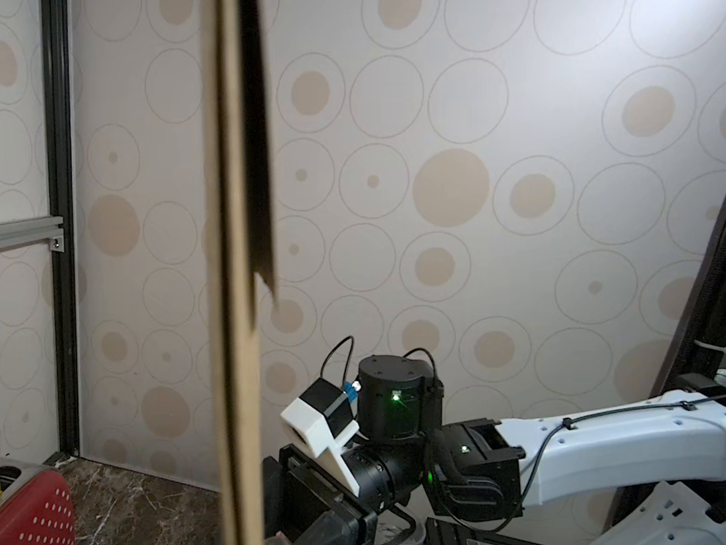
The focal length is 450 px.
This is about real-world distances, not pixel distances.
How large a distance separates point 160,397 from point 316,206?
459 mm

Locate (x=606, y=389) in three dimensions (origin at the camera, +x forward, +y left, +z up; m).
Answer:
(0.794, -0.360, -0.174)

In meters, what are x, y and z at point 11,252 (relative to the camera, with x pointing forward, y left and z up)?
(0.626, 0.575, 0.036)

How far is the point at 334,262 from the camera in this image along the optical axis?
75.7cm

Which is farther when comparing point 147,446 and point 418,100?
point 147,446

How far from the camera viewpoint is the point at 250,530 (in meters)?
0.058

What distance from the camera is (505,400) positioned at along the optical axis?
798 millimetres

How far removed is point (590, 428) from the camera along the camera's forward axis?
47.6 cm

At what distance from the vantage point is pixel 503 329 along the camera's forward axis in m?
0.777

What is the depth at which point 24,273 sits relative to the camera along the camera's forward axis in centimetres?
65.7

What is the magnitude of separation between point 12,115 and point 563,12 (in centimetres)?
80.4

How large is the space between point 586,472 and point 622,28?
541 millimetres

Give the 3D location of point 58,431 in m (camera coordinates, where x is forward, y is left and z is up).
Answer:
(0.780, 0.620, -0.305)

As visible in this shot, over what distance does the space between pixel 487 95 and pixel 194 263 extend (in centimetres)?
51.3

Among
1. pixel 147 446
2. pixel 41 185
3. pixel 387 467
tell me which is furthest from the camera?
pixel 147 446

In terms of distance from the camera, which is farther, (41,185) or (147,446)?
(147,446)

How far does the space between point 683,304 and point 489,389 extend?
0.277 m

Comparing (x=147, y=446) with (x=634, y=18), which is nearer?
(x=634, y=18)

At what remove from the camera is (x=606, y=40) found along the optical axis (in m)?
0.708

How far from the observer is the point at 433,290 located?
766 mm

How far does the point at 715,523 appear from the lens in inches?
18.96

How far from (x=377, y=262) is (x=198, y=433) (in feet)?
1.518

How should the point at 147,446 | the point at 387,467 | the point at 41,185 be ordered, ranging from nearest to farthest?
the point at 387,467 → the point at 41,185 → the point at 147,446
